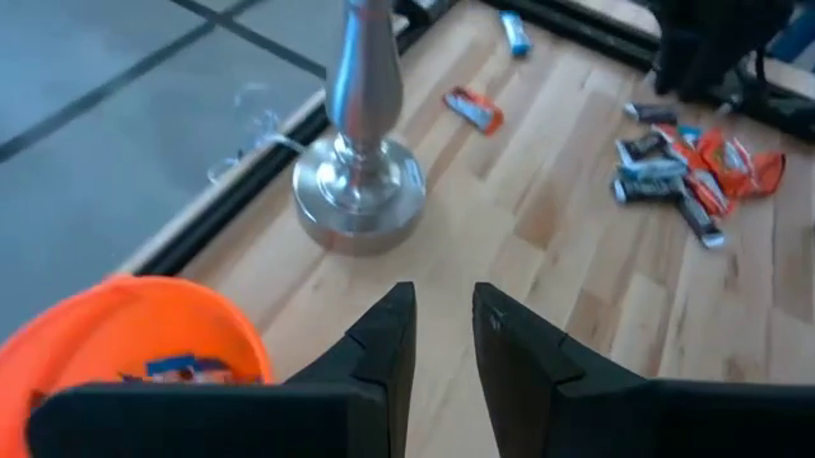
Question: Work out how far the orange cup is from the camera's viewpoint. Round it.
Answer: Seen from the camera, the orange cup lies at a depth of 26 cm.

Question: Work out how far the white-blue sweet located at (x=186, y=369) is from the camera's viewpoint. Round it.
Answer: Seen from the camera, the white-blue sweet located at (x=186, y=369) lies at a depth of 28 cm.

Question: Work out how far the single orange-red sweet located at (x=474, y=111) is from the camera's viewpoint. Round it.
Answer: Seen from the camera, the single orange-red sweet located at (x=474, y=111) lies at a depth of 50 cm.

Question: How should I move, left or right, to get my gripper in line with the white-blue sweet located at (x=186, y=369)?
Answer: In this image, the white-blue sweet located at (x=186, y=369) sits on the gripper's left.

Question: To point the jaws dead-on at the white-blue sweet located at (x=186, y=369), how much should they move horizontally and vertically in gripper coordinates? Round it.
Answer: The sideways and vertical offset from the gripper's axis to the white-blue sweet located at (x=186, y=369) is 16 cm left and 13 cm down.

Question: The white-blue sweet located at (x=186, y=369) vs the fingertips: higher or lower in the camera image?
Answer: The white-blue sweet located at (x=186, y=369) is lower in the camera image.

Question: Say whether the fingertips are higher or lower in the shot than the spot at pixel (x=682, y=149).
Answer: In the shot, the fingertips appear lower than the spot at pixel (x=682, y=149).

